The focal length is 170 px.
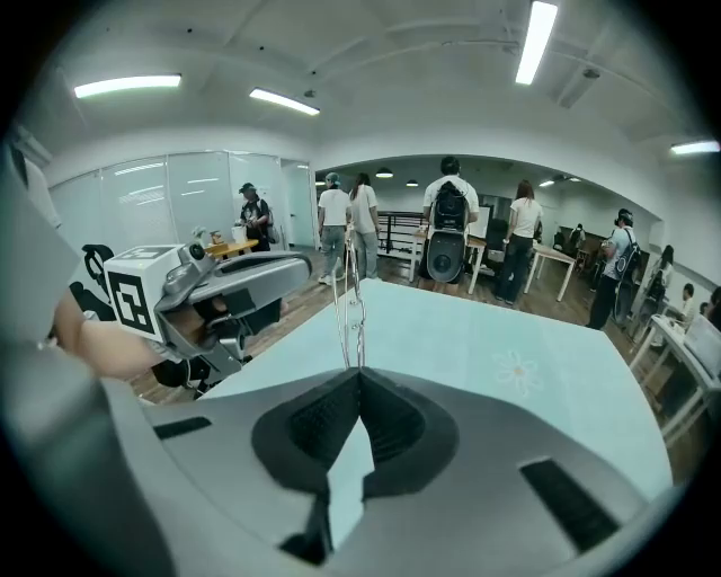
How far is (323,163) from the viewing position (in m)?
3.65

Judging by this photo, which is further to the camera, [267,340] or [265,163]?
[265,163]

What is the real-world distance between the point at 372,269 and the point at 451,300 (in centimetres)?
202.3

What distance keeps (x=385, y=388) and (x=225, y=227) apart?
365.3cm

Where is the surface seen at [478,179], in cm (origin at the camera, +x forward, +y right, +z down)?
(346.3, 307.1, -275.9)

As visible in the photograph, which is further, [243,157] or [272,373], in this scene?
[243,157]

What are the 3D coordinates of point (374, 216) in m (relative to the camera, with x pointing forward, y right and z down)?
(2.184, 0.199, -0.928)

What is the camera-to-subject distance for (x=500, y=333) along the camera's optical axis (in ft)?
1.42

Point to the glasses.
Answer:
[361,310]

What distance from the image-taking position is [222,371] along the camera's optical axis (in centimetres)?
14.2

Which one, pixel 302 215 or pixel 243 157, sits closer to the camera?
pixel 243 157

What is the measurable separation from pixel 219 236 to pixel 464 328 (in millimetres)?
2942

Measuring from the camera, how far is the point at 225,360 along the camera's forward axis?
0.461ft

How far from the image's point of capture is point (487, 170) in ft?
10.61

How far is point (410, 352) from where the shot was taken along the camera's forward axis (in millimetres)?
402

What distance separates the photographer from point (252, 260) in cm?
17.1

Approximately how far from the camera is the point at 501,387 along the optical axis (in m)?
0.28

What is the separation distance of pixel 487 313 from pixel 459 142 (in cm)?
320.6
